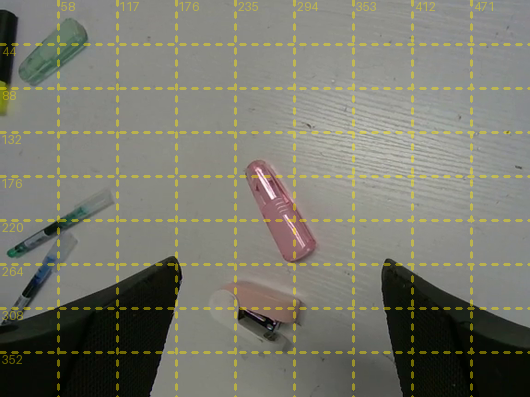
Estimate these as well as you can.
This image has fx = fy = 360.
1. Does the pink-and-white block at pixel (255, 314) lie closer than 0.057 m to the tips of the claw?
No.
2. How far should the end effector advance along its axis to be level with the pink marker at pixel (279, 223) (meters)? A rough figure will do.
0.10 m.
